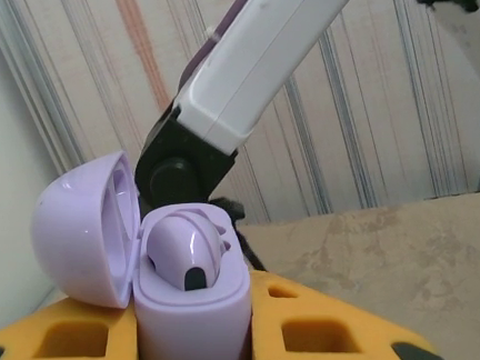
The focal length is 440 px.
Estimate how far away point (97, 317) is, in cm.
7.2
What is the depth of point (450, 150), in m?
0.68
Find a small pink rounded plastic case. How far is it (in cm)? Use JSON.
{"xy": [89, 235], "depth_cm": 6.7}
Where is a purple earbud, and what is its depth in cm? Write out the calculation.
Position in the image: (186, 246)
Opposite edges: (170, 215), (203, 287)
Apparent span = √((203 − 170)² + (287 − 215)²) = 79 px
Physical span ≈ 1.3 cm
Depth = focal length × physical span ÷ apparent span = 440 × 1.3 ÷ 79 = 7.2 cm
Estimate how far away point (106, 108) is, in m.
0.85
